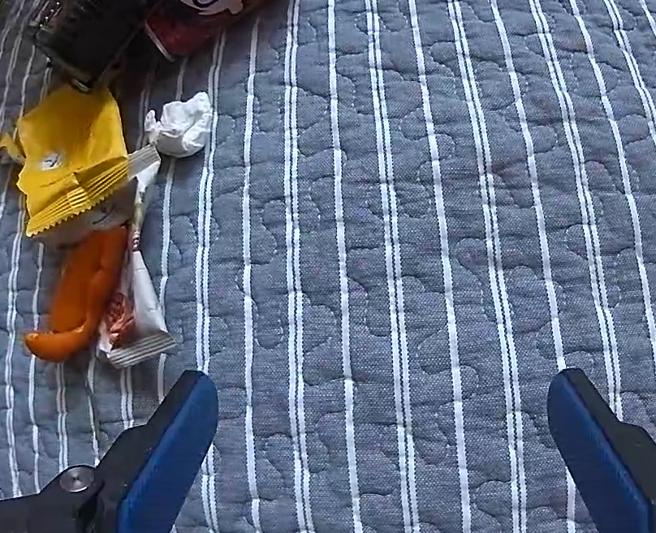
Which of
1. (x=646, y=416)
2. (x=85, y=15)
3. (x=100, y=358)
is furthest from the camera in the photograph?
(x=100, y=358)

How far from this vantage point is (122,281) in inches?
8.74

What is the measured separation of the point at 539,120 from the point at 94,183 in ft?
0.65

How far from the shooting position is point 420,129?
0.706ft

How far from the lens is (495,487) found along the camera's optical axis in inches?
6.93

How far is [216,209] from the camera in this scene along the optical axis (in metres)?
0.23

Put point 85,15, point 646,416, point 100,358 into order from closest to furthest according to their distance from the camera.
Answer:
1. point 646,416
2. point 85,15
3. point 100,358

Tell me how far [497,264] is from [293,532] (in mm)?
142

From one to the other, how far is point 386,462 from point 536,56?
197 mm

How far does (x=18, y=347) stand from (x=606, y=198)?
0.31m

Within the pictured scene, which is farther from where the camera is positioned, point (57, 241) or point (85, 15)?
point (57, 241)

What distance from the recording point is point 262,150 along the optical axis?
0.756 ft

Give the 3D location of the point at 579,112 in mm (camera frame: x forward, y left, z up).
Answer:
(199, -113, 70)

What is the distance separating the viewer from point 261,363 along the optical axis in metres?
0.21

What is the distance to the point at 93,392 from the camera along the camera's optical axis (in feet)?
0.73

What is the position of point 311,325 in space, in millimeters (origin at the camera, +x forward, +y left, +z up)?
(208, 7, -25)

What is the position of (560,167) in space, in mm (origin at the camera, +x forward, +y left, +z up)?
(197, -100, 43)

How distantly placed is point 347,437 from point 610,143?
17.1 cm

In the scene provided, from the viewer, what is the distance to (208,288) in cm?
22.1

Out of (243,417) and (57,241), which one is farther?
(57,241)

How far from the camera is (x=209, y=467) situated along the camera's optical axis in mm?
203

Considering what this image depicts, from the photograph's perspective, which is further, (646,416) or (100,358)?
(100,358)

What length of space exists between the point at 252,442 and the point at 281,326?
5.1cm
